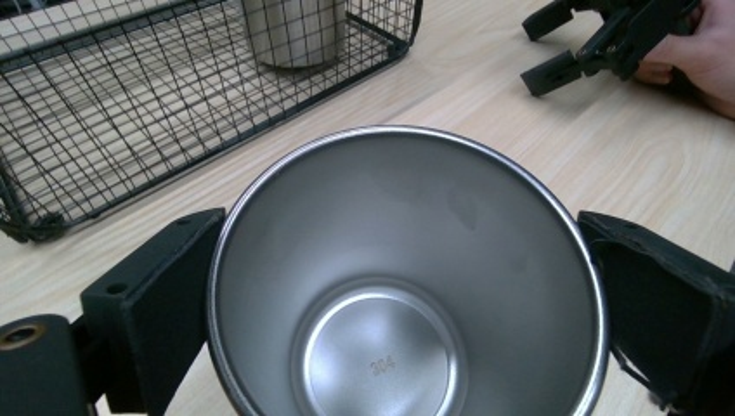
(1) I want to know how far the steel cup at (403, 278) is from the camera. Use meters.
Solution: The image puts the steel cup at (403, 278) at a depth of 0.122m.
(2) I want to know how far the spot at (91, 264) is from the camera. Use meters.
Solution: The image puts the spot at (91, 264) at a depth of 0.209m.
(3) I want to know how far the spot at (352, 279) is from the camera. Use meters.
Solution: The image puts the spot at (352, 279) at a depth of 0.121m.
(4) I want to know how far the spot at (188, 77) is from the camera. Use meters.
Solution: The image puts the spot at (188, 77) at a depth of 0.319m.
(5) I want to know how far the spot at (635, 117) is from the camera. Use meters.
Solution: The image puts the spot at (635, 117) at a depth of 0.303m.
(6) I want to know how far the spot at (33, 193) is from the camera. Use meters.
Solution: The image puts the spot at (33, 193) at a depth of 0.238m.
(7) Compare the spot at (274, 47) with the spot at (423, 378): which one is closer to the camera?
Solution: When the spot at (274, 47) and the spot at (423, 378) are compared by distance to the camera, the closer is the spot at (423, 378).
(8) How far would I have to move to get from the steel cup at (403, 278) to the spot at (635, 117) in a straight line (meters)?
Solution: As the crow flies, the steel cup at (403, 278) to the spot at (635, 117) is 0.292m.
